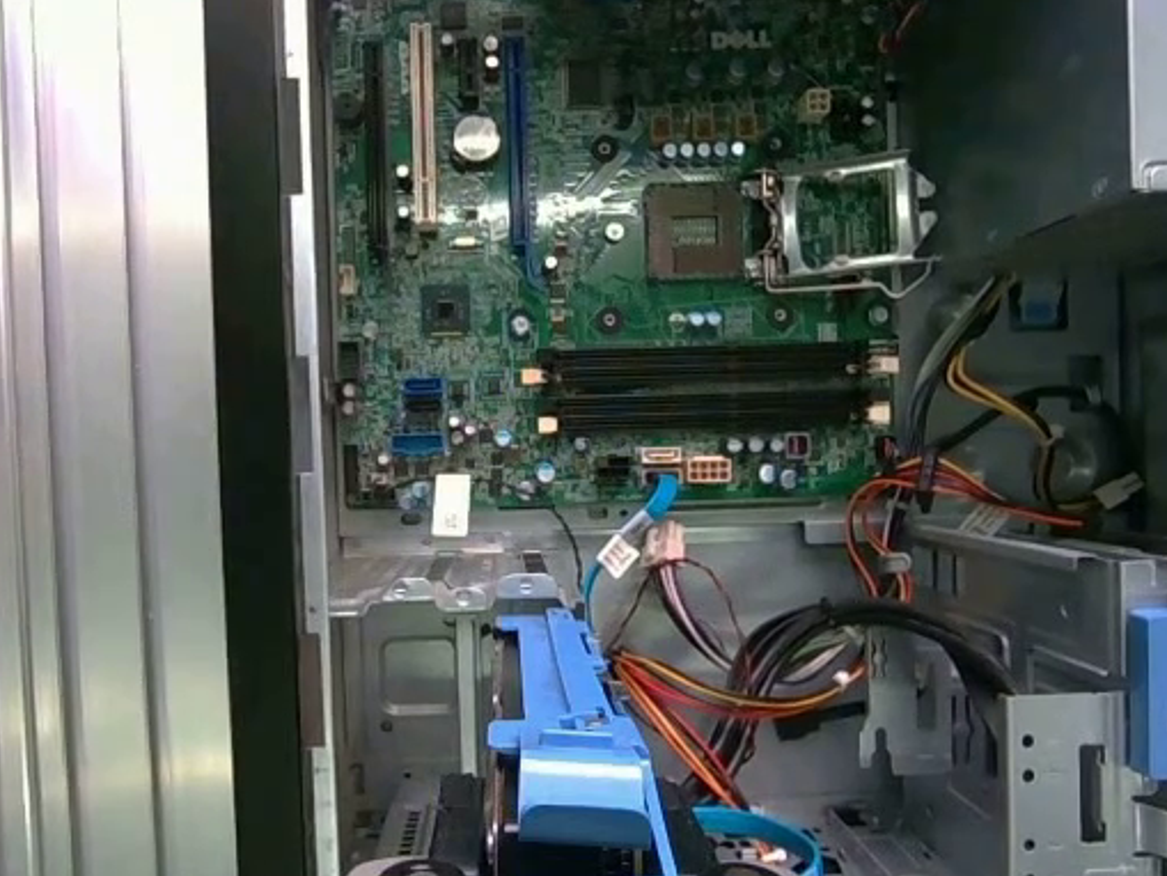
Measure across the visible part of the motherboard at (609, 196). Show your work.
Actual size ≈ 21.8 cm
Edges: (607, 1), (614, 501)
Size in pixels = √((614 − 607)² + (501 − 1)²) = 500 px
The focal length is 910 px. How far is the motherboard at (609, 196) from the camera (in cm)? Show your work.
Depth = focal length × actual size ÷ size in pixels = 910 × 21.8 ÷ 500 = 39.7 cm
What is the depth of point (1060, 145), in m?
0.287
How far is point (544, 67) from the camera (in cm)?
39.3
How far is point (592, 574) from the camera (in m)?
0.351
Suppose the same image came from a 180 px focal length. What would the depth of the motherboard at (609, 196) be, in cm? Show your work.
Depth = focal length × actual size ÷ size in pixels = 180 × 21.8 ÷ 500 = 7.8 cm
